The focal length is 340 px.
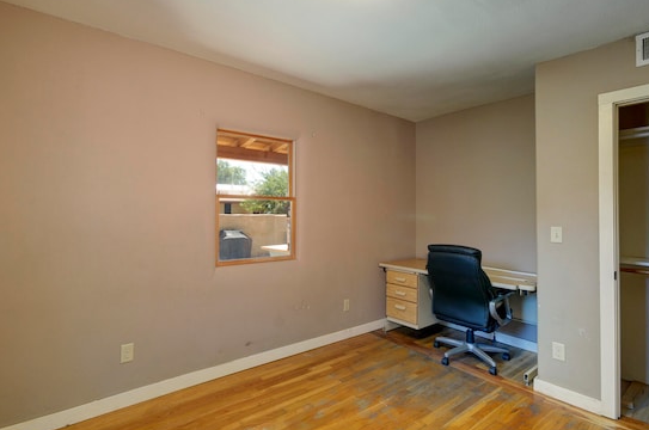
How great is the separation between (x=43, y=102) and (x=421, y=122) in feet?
12.6

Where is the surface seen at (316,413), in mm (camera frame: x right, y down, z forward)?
(-58, 1327, 2332)

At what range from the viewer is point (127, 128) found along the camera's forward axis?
233cm

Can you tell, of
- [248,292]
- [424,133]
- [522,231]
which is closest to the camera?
[248,292]

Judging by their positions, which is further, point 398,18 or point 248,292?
point 248,292

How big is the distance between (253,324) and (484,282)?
198cm

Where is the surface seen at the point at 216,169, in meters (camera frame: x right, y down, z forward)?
(-0.89, -0.38, 2.77)

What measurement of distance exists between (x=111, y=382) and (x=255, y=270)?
4.09ft

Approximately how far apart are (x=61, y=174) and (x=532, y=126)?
3972mm

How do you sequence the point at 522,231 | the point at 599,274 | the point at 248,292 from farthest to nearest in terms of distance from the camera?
1. the point at 522,231
2. the point at 248,292
3. the point at 599,274

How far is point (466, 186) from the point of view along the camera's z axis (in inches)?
155

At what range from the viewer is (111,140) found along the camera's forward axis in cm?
227

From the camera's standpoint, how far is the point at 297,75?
2961 mm

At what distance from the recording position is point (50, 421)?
6.91 ft

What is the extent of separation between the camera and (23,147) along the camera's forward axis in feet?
6.53

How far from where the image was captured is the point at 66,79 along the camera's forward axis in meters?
2.10

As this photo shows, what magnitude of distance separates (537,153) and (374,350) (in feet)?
7.46

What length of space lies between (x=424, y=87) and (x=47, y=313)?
3.43 metres

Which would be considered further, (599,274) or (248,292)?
(248,292)

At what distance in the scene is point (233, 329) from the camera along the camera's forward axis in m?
2.87

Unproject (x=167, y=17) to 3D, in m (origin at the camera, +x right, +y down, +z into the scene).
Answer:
(-0.97, -1.23, 2.04)

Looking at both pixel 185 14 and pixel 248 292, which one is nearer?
pixel 185 14

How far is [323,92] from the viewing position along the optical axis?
133 inches
